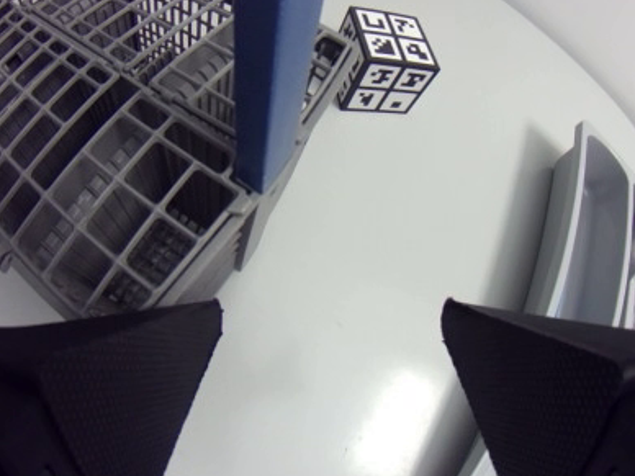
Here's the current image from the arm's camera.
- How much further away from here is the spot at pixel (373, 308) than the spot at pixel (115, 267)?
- 5.5 inches
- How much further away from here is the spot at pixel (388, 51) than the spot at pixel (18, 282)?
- 2.1 inches
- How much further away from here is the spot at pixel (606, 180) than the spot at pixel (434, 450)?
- 3.7 inches
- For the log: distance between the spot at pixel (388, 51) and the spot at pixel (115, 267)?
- 8.8 inches
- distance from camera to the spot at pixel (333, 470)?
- 7.9 inches
